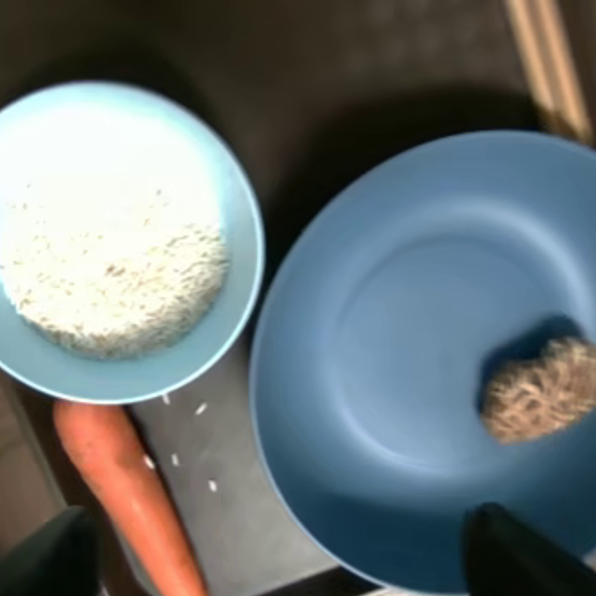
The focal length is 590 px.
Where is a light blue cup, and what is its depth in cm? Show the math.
Pixel: (89, 124)
Edge pixels: (26, 96), (172, 388)
Size in pixels = √((172 - 26)² + (388 - 96)²) = 326 px
Real size ≈ 11.9 cm
Depth = focal length × real size / size in pixels = 590 × 11.9 / 326 = 21.5 cm
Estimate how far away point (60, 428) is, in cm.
25.3
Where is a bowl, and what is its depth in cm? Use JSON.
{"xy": [500, 245], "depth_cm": 28.0}
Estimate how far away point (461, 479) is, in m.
0.295
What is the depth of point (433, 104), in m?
0.267
